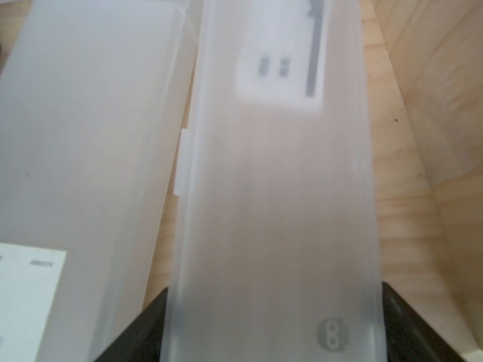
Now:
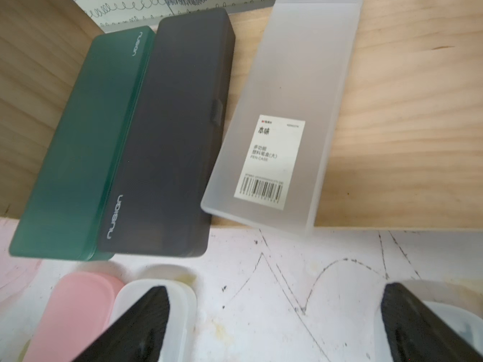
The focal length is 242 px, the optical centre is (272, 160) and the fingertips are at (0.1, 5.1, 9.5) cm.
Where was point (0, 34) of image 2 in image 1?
out of view
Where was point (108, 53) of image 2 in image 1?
out of view
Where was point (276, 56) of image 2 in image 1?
[28, 106]
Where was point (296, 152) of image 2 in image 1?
[42, 328]
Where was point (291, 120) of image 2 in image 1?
[39, 251]
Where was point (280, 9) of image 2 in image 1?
[45, 7]
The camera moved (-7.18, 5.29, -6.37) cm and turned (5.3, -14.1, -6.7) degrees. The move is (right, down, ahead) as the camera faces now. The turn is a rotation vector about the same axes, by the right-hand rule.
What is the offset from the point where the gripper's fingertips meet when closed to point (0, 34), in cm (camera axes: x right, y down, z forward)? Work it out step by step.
Same point in image 1: out of view, so can't triangulate
Depth ~ 18.5 cm
Right of the camera ~ -20.9 cm
Down from the camera ~ -9.0 cm
From the fingertips = (right, down, depth) - fingertips = (-20.9, -9.0, 18.5) - (0.1, 5.1, 9.5) = (-21.0, -14.1, 9.0) cm
Would the fingertips close on that exact spot? no
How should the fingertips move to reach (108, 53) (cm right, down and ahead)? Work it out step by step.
Same point in image 1: out of view, so can't triangulate
Depth ~ 22.8 cm
Right of the camera ~ -15.5 cm
Down from the camera ~ -9.4 cm
From the fingertips = (right, down, depth) - fingertips = (-15.5, -9.4, 22.8) - (0.1, 5.1, 9.5) = (-15.6, -14.5, 13.3) cm
Would the fingertips close on that exact spot? no
